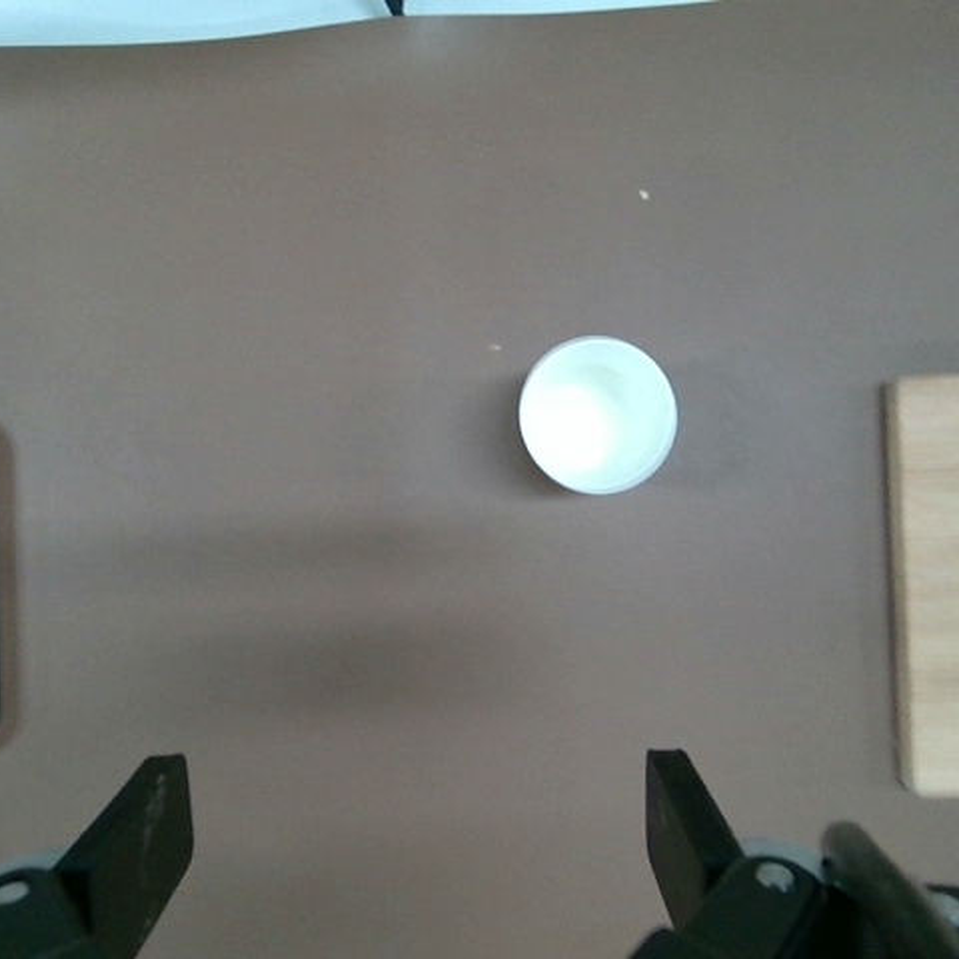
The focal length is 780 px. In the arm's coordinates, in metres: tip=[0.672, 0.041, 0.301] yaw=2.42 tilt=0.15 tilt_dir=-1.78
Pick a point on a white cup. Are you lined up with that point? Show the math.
White cup: pixel (598, 404)
Going straight down, the gripper lands at: (484, 590)
Gap right in the picture ~ 0.069 m
Gap up in the picture ~ 0.110 m
Picture right, in the arm's axes = (cos(yaw), sin(yaw)) = (cos(2.42), sin(2.42)) = (-0.751, 0.661)
Picture up, in the arm's axes = (-sin(yaw), cos(yaw)) = (-0.661, -0.751)
Move = gap right * picture right + gap up * picture up = 0.069 * (-0.751, 0.661) + 0.110 * (-0.661, -0.751) = (-0.125, -0.037) m
New position = tip + move = (0.672, 0.041) + (-0.125, -0.037) = (0.547, 0.004) m
Length of the move = sqrt((-0.125)**2 + (-0.037)**2) = 0.130 m
Lined up (within 0.02 m)? 0.130 >= 0.02, so no
